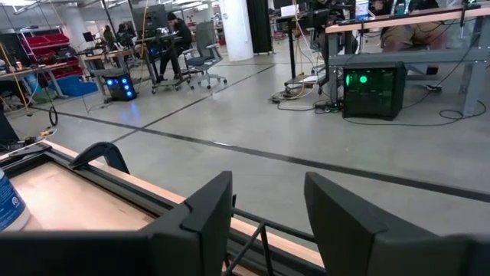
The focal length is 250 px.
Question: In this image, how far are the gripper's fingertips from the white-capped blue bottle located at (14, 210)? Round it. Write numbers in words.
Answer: Fourteen inches

